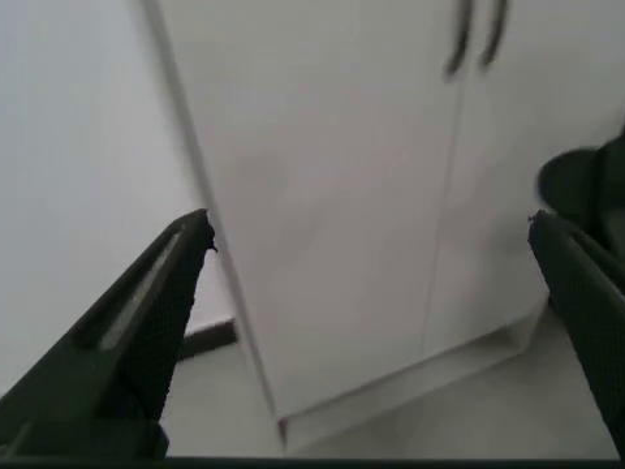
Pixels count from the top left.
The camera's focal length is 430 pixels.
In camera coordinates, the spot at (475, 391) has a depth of 65.2 centimetres.
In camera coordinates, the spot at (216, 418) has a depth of 63.6 centimetres.
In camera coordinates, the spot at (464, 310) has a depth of 48.0 centimetres.
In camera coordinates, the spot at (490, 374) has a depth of 67.3 centimetres.
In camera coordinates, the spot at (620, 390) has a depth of 8.4 centimetres.
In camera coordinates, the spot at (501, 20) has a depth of 26.8 centimetres.
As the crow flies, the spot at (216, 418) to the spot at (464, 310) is 40.3 centimetres.
